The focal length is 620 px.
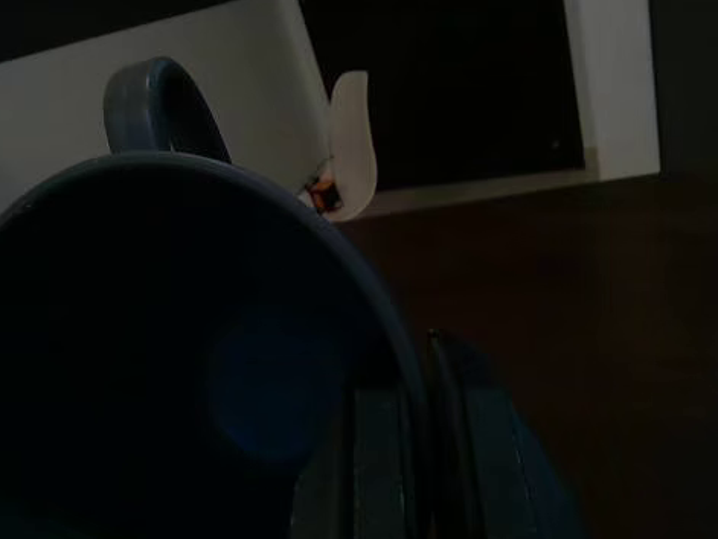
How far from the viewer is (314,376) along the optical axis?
0.473ft

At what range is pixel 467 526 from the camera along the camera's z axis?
0.070 meters

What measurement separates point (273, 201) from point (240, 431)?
8.2 cm

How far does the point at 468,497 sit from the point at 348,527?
1.4 centimetres

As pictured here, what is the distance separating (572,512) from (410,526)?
19mm

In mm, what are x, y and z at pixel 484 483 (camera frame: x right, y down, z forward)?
(15, 25, 72)

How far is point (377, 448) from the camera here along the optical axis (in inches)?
3.05

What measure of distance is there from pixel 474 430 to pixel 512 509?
0.44 inches

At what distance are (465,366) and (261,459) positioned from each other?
7.7cm

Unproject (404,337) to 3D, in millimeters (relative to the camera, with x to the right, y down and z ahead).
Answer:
(6, 10, 87)

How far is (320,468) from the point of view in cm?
7.6

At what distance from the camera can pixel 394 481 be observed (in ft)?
0.241

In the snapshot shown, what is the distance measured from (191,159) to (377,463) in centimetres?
4.7

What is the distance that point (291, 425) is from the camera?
0.147 metres

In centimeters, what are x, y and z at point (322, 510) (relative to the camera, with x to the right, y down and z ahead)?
(-0.4, 2.8, 7.1)

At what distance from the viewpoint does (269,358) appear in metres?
0.146

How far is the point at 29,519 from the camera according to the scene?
0.106m

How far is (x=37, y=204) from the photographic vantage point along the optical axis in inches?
3.54
